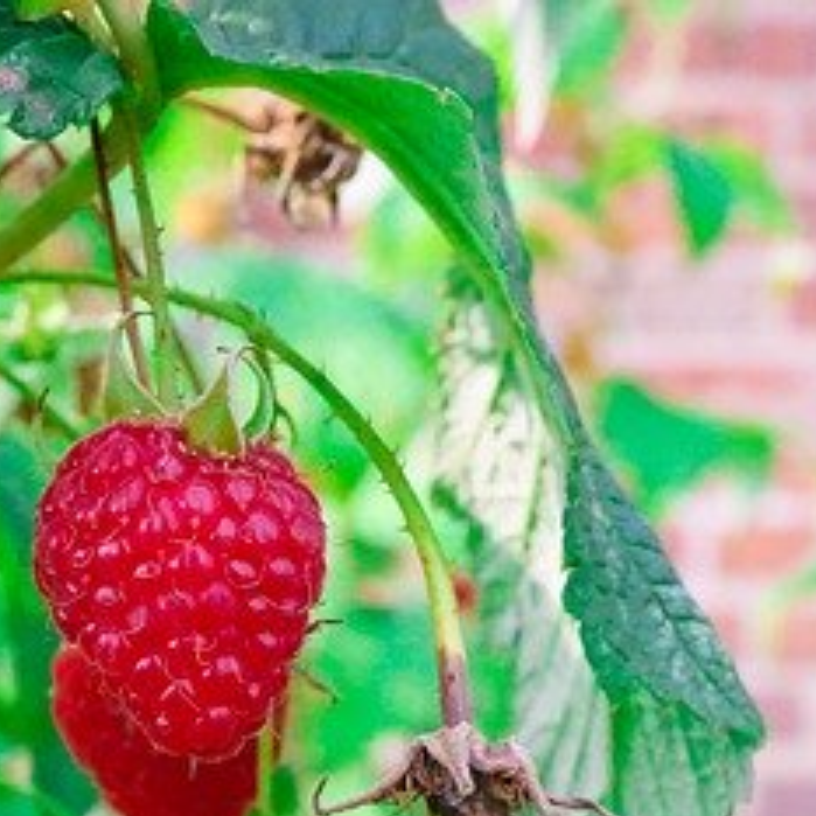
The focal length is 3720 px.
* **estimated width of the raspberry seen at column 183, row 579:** 2.0 cm
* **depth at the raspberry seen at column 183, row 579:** 26.0 cm
